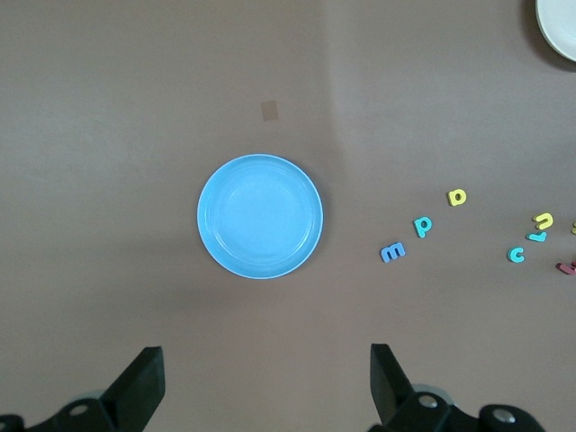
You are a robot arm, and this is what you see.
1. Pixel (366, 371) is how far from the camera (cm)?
60.2 centimeters
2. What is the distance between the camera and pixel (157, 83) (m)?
0.543 meters
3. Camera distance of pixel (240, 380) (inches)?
24.0 inches
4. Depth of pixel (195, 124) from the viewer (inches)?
21.7 inches
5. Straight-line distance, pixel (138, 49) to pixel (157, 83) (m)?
0.059 meters
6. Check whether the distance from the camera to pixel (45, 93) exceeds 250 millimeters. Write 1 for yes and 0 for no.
1
